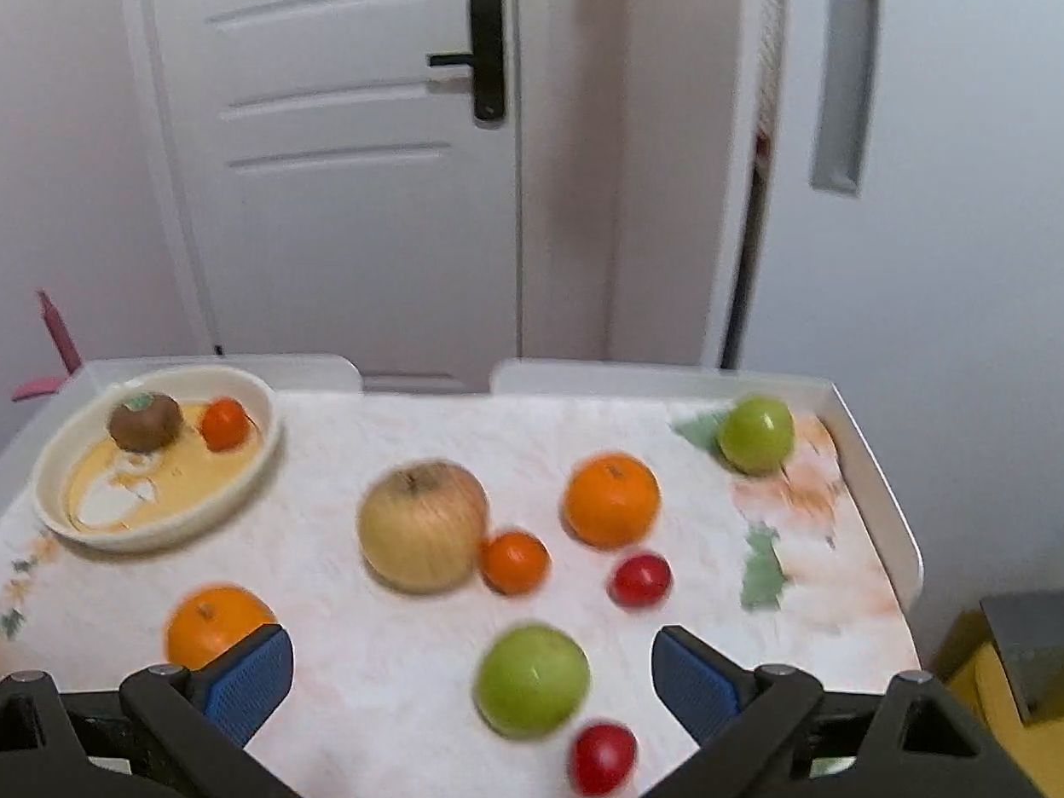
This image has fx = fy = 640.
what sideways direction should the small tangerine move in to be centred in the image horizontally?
right
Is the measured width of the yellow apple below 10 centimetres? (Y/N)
Y
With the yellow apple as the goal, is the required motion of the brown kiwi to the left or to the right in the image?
right
